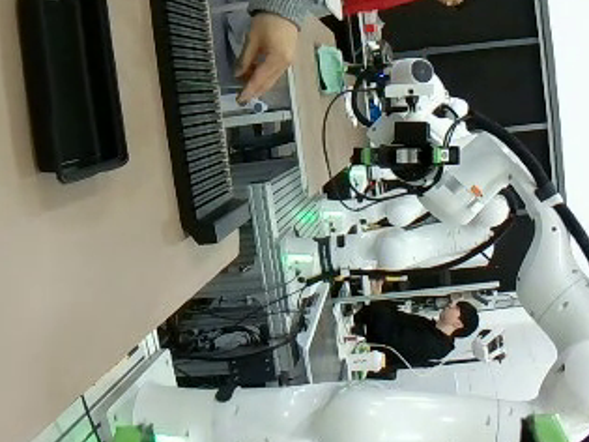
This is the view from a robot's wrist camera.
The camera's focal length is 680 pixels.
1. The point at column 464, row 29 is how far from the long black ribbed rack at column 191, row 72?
4547 mm.
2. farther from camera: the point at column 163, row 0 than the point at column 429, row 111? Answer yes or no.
No.
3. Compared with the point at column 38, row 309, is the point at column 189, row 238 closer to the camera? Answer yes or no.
No.
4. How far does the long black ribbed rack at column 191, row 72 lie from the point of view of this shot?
946 mm.
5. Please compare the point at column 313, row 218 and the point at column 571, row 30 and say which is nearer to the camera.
The point at column 313, row 218.
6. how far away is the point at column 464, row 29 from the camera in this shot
5046 mm.
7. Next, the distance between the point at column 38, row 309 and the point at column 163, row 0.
482 mm.
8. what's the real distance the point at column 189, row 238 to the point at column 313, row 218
1314 mm.
